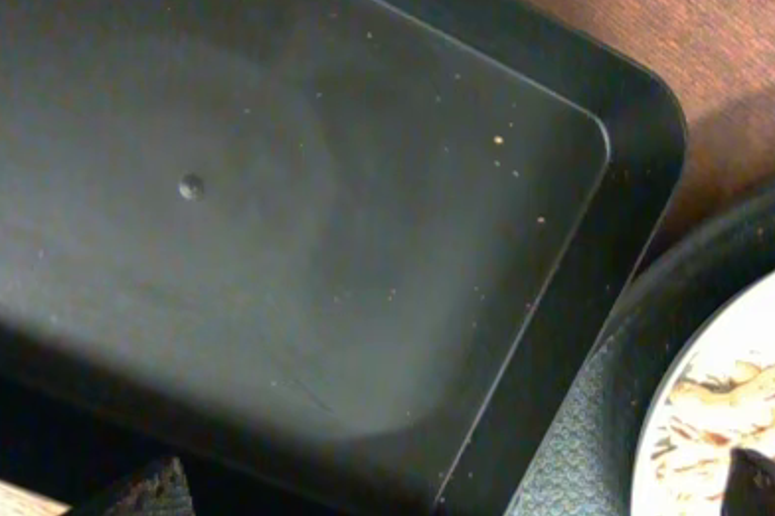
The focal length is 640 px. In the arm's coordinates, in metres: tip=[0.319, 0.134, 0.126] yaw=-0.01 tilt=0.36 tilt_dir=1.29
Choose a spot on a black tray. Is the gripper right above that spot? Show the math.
Black tray: at (224, 200)
Going straight down, the gripper lands at: (422, 314)
Gap right in the image ≈ -0.067 m
Gap up in the image ≈ 0.039 m
Image right, in the arm's axes = (cos(yaw), sin(yaw)) = (cos(-0.01), sin(-0.01)) = (1.000, -0.010)
Image up, in the arm's axes = (-sin(yaw), cos(yaw)) = (0.010, 1.000)
Move = gap right × image right + gap up × image up = -0.067 × (1.000, -0.010) + 0.039 × (0.010, 1.000) = (-0.067, 0.040) m
Goal = tip + move = (0.319, 0.134) + (-0.067, 0.040) = (0.252, 0.174) m
Length of the move = √((-0.067)² + 0.040²) = 0.078 m
Lined up (within 0.02 m)? 0.078 ≥ 0.02, so no
